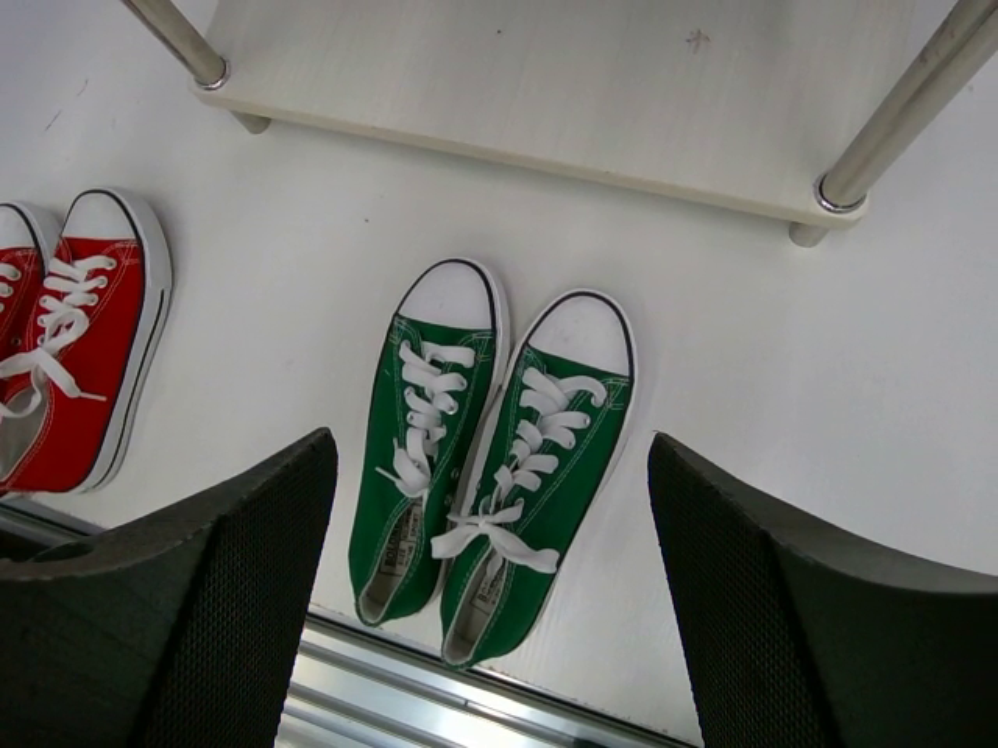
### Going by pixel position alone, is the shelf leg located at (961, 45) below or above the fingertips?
Above.

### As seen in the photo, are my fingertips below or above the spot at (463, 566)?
Above.

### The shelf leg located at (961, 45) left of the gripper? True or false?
False.

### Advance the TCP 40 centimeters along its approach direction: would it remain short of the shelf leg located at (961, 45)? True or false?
False.

